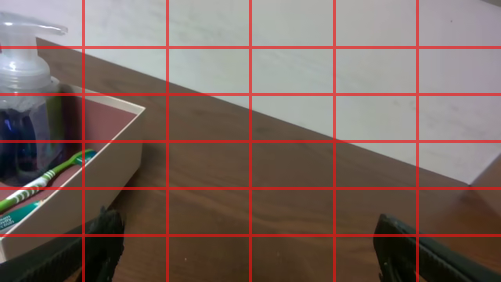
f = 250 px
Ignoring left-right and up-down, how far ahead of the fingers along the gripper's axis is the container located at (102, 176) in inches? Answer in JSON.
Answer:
{"result_in": 5.0}
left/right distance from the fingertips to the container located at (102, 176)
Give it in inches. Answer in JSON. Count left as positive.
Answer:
{"left_in": 5.4}
